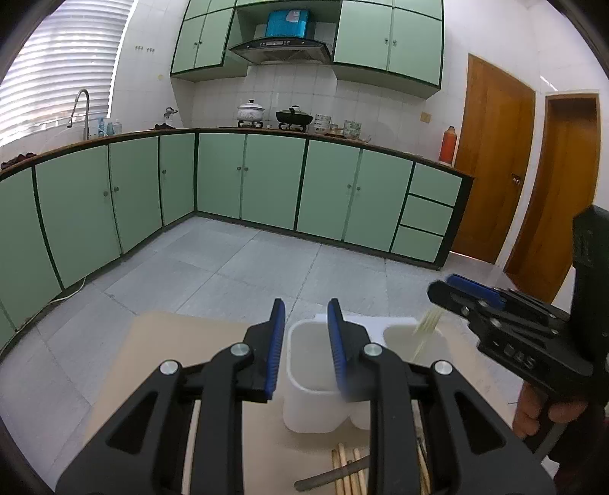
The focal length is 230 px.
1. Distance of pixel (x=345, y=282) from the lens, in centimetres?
132.8 cm
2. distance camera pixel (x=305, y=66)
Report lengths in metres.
1.613 m
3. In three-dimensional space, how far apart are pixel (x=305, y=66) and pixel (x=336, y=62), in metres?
0.567 m
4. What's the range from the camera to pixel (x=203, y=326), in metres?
0.303 m
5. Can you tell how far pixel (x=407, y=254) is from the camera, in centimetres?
160.6 cm
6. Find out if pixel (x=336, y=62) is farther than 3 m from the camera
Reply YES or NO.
NO
